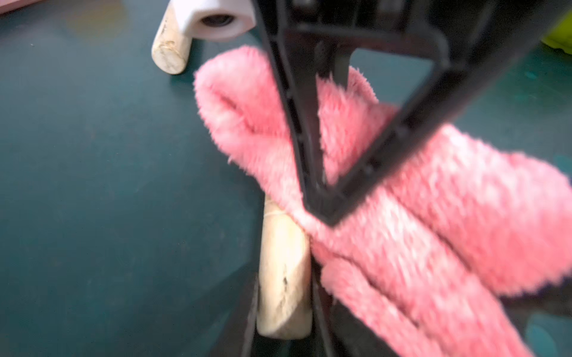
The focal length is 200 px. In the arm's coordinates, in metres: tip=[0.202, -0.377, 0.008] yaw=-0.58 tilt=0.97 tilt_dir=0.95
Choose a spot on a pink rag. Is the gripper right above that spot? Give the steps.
Pink rag: at (457, 233)
Where the gripper would land: (284, 287)
Error right in the picture ≈ 0.048 m
Error up in the picture ≈ 0.011 m
Picture right, in the arm's axes = (cos(yaw), sin(yaw)) = (cos(-0.58), sin(-0.58)) = (0.836, -0.548)
Picture up, in the arm's axes = (-sin(yaw), cos(yaw)) = (0.548, 0.836)
Move = error right * picture right + error up * picture up = 0.048 * (0.836, -0.548) + 0.011 * (0.548, 0.836) = (0.046, -0.017) m
Target = tip + move = (0.202, -0.377) + (0.046, -0.017) = (0.248, -0.394) m
Distance to move = sqrt(0.046^2 + (-0.017)^2) = 0.049 m
Lined up (within 0.02 m)? 0.049 >= 0.02, so no
